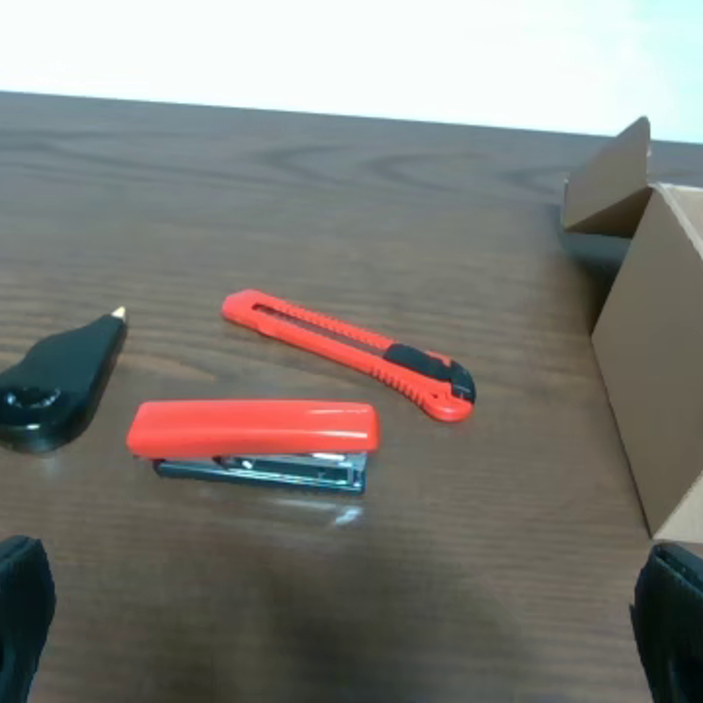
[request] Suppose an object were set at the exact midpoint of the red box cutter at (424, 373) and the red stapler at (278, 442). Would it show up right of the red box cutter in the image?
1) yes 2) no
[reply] 2) no
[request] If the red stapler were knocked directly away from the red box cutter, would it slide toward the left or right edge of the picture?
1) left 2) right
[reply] 1) left
